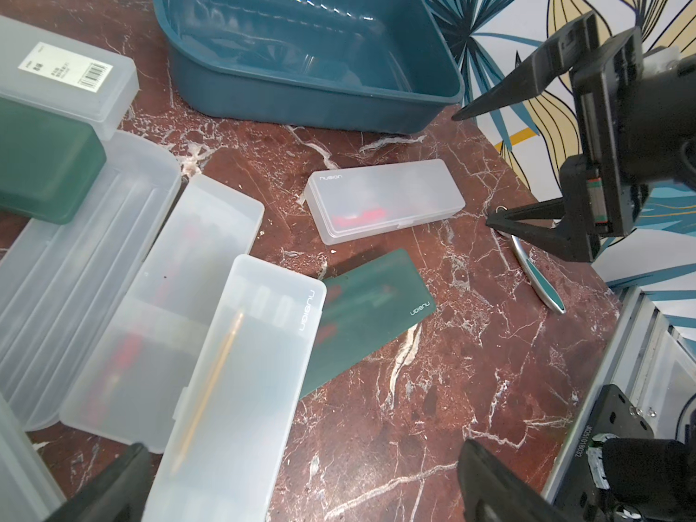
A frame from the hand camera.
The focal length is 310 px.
### how do i move the hand so it points straight at the barcode sticker near column 48, row 61, left/right and up/down
[cm] Tell me briefly.
Slide 19.8cm left and 11.9cm up.

### What's the distance from my viewpoint to the barcode sticker near column 48, row 61 (cm)? Tell me briefly.
Estimated at 24.3cm.

